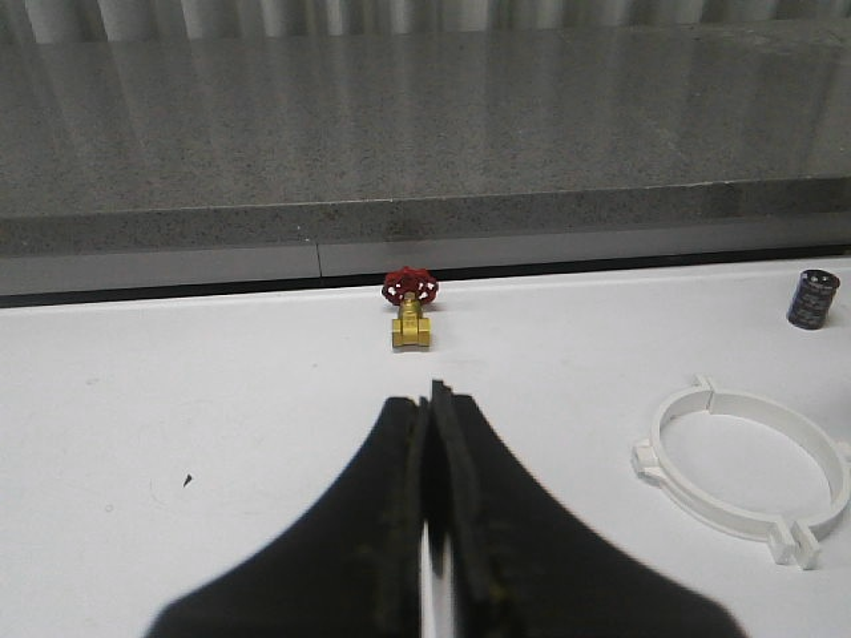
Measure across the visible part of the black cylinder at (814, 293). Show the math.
Physical span: about 5.1 cm
Edges: (804, 327), (822, 271)
Span in the image = sqrt((822 - 804)^2 + (327 - 271)^2) = 59 px
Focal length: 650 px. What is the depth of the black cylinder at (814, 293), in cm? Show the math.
Distance from the camera = focal length * physical span / span in the image = 650 * 5.1 / 59 = 56.2 cm
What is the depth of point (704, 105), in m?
0.762
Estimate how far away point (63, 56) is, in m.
1.020
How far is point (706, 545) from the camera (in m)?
0.405
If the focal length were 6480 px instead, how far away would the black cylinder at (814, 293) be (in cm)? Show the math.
Distance from the camera = focal length * physical span / span in the image = 6480 * 5.1 / 59 = 560.1 cm
